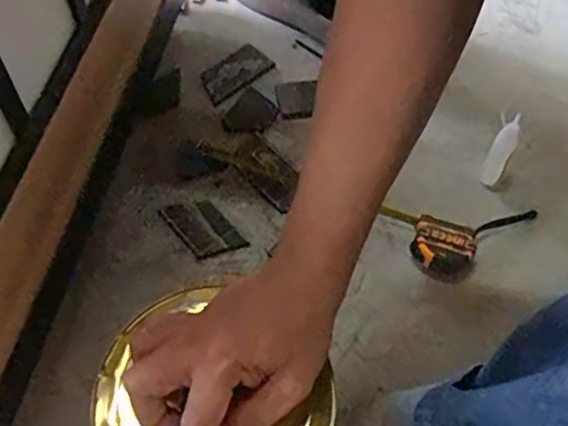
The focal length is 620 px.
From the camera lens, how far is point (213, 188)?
2.520 feet

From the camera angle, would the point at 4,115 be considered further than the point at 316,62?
No

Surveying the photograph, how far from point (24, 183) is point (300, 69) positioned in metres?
0.47

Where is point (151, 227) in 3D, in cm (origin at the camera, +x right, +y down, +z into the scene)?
(-15.7, 1.7, 73.0)

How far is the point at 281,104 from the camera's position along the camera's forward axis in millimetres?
850

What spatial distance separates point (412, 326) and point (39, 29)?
1.568 ft

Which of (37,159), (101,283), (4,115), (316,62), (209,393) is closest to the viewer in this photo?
(209,393)

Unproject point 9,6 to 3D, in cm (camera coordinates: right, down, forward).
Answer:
(-21.6, -16.2, 48.1)

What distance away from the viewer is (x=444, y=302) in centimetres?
69.6

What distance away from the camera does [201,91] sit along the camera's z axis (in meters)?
0.85

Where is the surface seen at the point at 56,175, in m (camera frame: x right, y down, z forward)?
(-0.217, -0.036, 0.583)

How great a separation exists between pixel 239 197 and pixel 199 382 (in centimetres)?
41.3

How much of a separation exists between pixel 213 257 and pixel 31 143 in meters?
0.25

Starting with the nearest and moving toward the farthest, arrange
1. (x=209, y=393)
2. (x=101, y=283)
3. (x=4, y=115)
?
(x=209, y=393) → (x=4, y=115) → (x=101, y=283)

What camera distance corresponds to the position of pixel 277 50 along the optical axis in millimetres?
901

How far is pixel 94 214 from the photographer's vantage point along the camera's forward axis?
0.72m

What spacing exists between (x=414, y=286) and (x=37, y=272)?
399mm

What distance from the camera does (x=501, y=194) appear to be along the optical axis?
2.574 feet

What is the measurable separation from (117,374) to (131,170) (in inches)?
15.01

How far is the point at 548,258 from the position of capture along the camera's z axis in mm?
797

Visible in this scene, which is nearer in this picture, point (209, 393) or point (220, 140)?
point (209, 393)

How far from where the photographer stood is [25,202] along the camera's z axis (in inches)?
21.00

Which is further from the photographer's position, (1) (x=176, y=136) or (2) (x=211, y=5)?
(2) (x=211, y=5)
